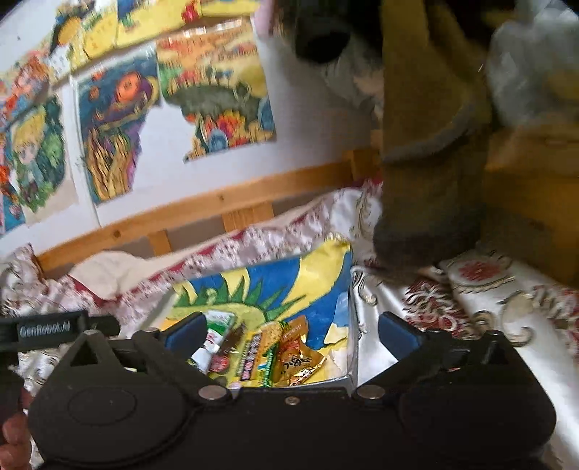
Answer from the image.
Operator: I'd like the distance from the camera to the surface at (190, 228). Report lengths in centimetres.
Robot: 60.5 centimetres
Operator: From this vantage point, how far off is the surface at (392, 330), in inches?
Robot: 4.4 inches
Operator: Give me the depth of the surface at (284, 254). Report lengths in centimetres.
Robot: 49.1 centimetres
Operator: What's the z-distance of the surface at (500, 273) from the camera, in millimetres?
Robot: 210 millimetres
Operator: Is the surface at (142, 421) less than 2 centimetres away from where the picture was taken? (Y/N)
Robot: N
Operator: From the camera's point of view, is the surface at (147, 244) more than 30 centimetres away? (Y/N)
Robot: Y
